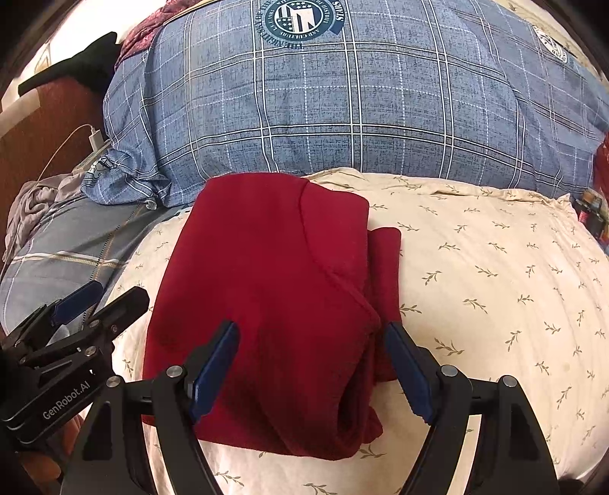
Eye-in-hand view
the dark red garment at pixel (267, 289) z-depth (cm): 13
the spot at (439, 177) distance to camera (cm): 25
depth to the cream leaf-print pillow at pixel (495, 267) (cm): 14
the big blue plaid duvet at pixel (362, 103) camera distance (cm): 23
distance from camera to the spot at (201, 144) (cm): 32
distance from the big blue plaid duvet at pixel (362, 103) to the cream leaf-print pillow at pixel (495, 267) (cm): 23
